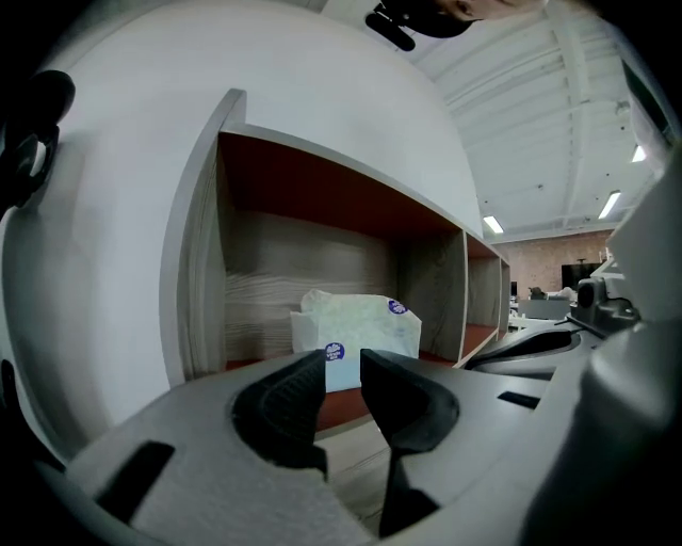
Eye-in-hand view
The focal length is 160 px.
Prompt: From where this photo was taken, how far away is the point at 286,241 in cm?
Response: About 21.1 cm

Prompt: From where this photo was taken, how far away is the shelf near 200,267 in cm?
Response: About 8.9 cm

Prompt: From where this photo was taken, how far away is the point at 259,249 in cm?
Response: About 19.3 cm

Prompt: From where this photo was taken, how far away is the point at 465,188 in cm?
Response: About 55.9 cm

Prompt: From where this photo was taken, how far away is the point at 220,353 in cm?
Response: About 14.1 cm

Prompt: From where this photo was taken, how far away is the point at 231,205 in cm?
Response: About 15.4 cm

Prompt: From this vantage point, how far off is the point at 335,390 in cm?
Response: About 13.8 cm

